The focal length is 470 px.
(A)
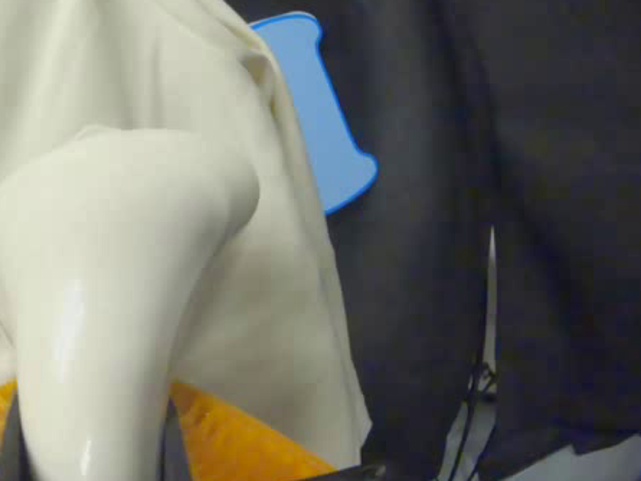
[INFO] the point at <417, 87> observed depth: 68.5 cm
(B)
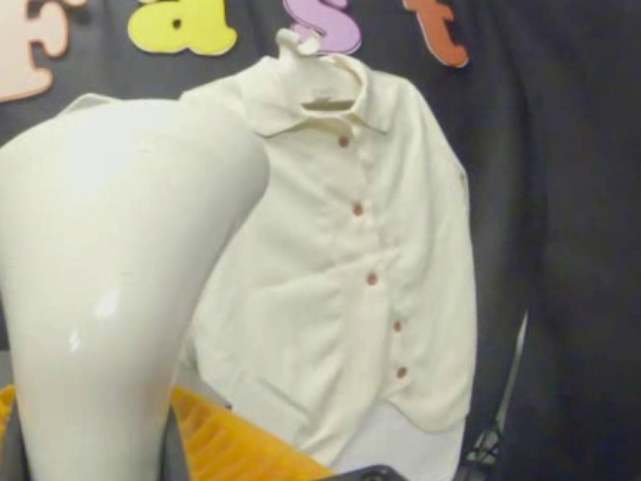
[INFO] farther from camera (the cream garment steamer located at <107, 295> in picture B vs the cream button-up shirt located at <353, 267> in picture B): the cream button-up shirt
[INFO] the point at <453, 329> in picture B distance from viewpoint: 60.8 cm
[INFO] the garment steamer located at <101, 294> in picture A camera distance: 10.7 cm
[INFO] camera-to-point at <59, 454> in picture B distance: 9.2 cm
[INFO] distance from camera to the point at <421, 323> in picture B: 58.1 cm
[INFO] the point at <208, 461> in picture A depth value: 9.9 cm
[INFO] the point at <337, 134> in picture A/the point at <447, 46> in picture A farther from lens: the point at <447, 46> in picture A
